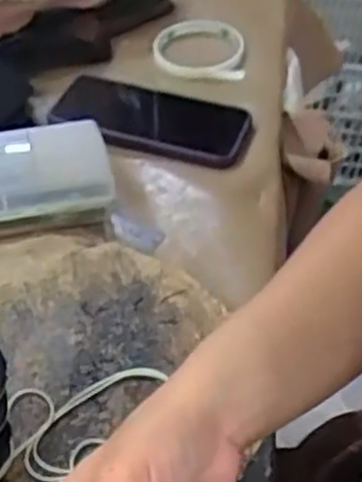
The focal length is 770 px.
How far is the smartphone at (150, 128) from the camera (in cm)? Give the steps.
Edge pixels: (55, 102), (248, 145)
Actual size across the line of sight ~ 17.0 cm
Size in the image = sqrt((248 - 55)**2 + (145 - 102)**2) = 198 px
Depth = focal length * actual size / size in the image = 770 * 17.0 / 198 = 66.1 cm
